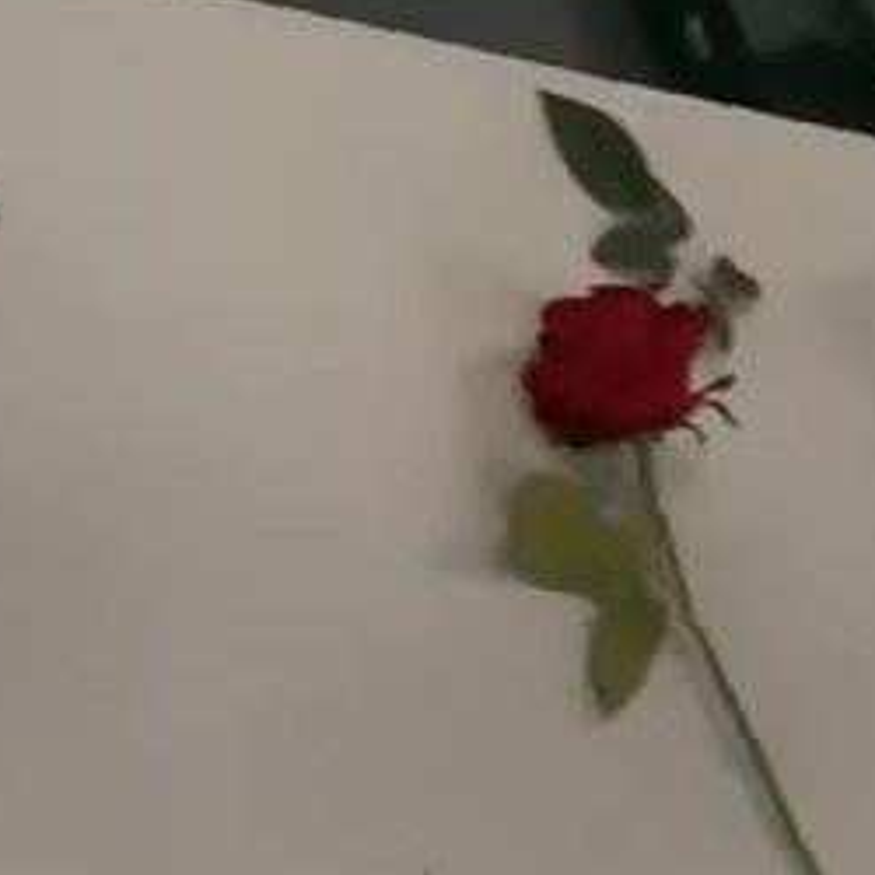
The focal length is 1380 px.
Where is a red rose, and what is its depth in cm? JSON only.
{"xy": [600, 362], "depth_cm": 54.6}
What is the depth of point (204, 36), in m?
0.53
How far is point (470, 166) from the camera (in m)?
0.62
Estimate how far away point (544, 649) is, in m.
0.52
